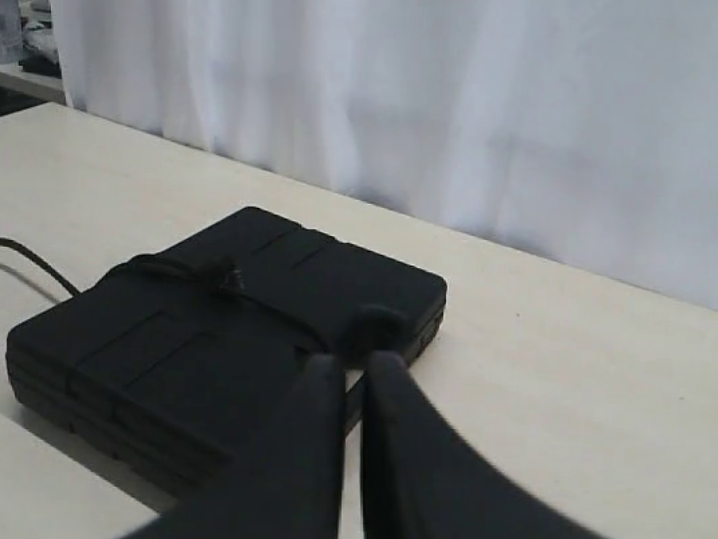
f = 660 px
**Question:** what is distance of pixel 233,276 to the camera
Use centimeters. Number only.
**Answer:** 49.0

**Question:** Could you estimate how far pixel 371,314 is from the camera? Use centimeters. Number only.
**Answer:** 49.4

**Question:** Pixel 247,164 is how far from the camera? Use centimeters. Number only.
**Answer:** 84.0

**Question:** Estimate the distance from the camera to pixel 436,158. Use centimeters. Number only.
**Answer:** 72.1

**Question:** how far away is pixel 658,8 from pixel 407,380
Use centimeters. Number only.
**Answer:** 55.9

**Question:** Pixel 658,8 further away than pixel 407,380?
**Answer:** yes

**Question:** How far does pixel 247,164 sit from pixel 371,314? Use centimeters. Number only.
**Answer:** 41.5

**Question:** Has pixel 16,55 got more than 70 cm of space between it and the camera?
**Answer:** yes

